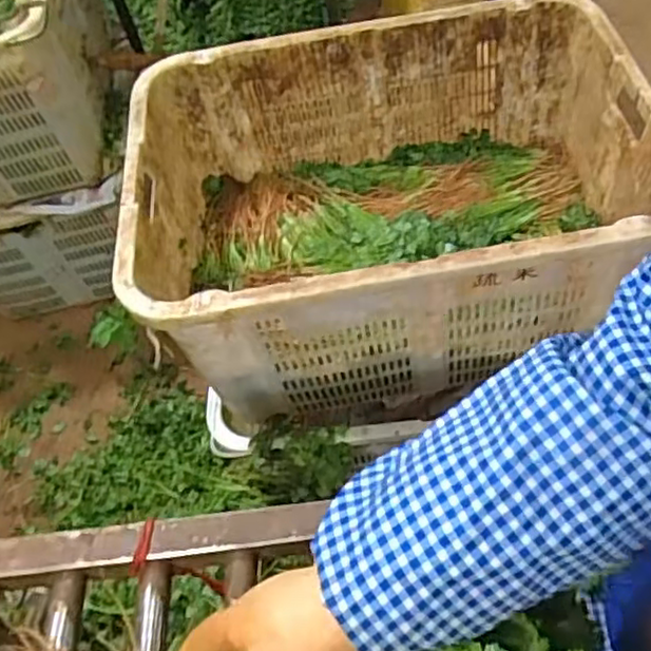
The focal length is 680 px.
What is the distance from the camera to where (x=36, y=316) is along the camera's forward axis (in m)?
1.712

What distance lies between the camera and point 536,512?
328 millimetres

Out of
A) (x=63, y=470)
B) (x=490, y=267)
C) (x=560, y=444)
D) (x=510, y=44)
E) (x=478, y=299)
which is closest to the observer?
(x=560, y=444)

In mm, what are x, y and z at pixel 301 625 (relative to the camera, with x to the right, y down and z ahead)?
(-9, 152, 370)

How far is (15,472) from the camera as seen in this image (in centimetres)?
148.9

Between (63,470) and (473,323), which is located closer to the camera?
(473,323)

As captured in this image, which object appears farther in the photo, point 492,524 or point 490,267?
point 490,267

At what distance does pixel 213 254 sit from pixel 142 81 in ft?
0.865

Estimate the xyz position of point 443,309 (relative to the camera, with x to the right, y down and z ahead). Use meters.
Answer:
(0.145, -0.022, 0.803)

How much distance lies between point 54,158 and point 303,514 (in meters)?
1.093

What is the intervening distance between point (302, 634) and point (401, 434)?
2.139 ft

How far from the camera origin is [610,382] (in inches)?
12.58

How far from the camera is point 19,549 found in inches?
19.85

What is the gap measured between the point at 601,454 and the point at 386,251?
2.449 ft

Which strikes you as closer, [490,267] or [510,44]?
[490,267]

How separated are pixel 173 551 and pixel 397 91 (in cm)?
80.4

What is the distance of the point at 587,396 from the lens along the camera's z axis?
0.320 metres

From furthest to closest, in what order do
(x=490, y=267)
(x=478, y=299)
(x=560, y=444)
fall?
(x=478, y=299) → (x=490, y=267) → (x=560, y=444)

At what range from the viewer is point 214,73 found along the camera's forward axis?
3.271ft

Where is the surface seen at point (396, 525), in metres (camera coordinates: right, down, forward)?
(0.038, 0.099, 0.352)

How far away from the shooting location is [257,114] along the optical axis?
42.19 inches

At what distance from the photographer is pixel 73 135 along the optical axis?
1329 millimetres

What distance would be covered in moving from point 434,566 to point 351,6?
2.233 metres
